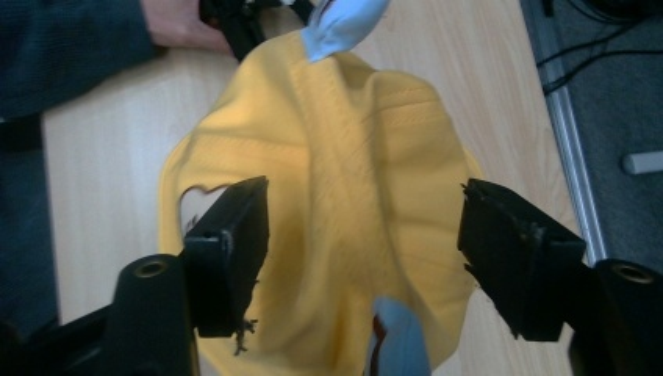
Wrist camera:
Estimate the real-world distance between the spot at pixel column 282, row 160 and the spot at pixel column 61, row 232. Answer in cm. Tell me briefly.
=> I'd say 34.0 centimetres.
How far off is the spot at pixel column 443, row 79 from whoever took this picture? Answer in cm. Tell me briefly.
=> About 43.4 centimetres from the camera.
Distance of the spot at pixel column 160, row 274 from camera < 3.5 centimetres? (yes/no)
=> no
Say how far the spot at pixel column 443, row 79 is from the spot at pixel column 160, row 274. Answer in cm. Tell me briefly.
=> It's about 43.7 centimetres.
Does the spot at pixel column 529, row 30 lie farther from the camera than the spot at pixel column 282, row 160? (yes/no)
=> yes
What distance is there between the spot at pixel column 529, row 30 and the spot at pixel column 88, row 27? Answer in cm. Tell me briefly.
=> That's roughly 131.4 centimetres.
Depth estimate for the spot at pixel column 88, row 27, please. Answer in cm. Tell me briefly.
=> The camera is 31.2 centimetres from the spot at pixel column 88, row 27.
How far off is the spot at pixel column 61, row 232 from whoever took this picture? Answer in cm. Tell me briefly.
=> Its depth is about 34.1 centimetres.
